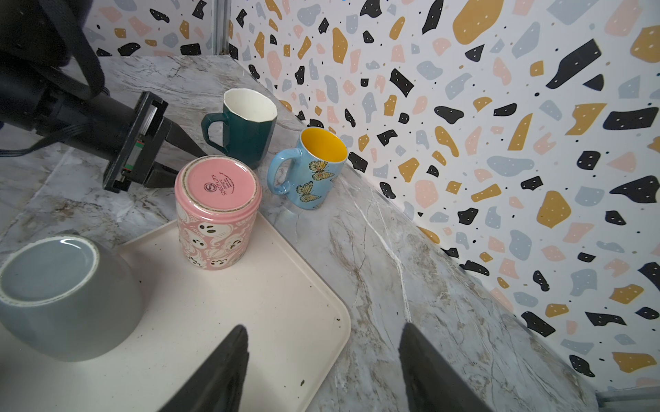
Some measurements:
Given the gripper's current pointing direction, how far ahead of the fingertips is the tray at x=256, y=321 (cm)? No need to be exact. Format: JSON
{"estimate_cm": 14}
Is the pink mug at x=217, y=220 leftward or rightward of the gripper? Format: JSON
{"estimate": "left"}
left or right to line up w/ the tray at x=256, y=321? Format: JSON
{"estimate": "left"}
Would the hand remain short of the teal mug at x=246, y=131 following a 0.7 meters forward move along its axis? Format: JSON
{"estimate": false}
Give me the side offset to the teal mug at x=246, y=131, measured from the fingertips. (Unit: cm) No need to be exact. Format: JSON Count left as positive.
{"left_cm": 12}
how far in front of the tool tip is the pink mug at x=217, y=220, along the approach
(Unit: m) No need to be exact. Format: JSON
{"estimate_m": 0.14}
